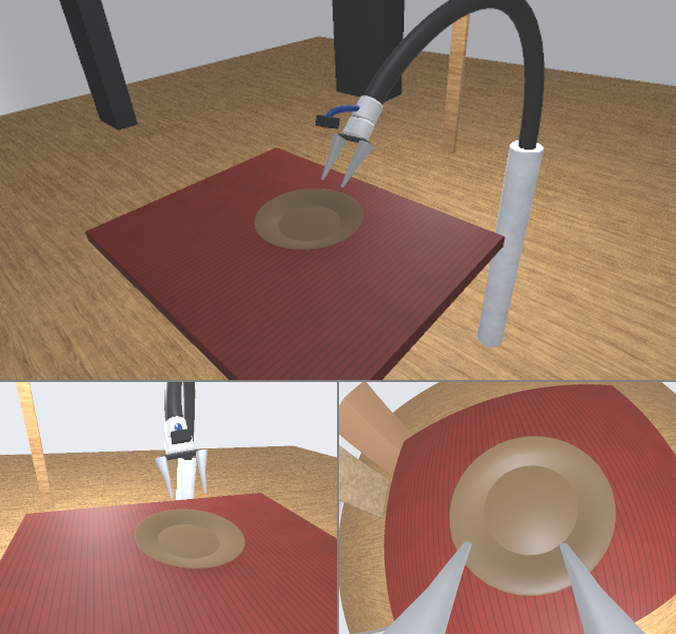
Guess how far point (657,570) is from the lens.
Depth: 12.9 centimetres.
Guess how far the plate at pixel (532,514) is from the lens.
Depth: 20.7 centimetres.
Guess how far point (435,479) is from the lens.
Depth: 28.2 centimetres.
Guess how far point (541,601) is from the lens.
Depth: 16.8 centimetres.
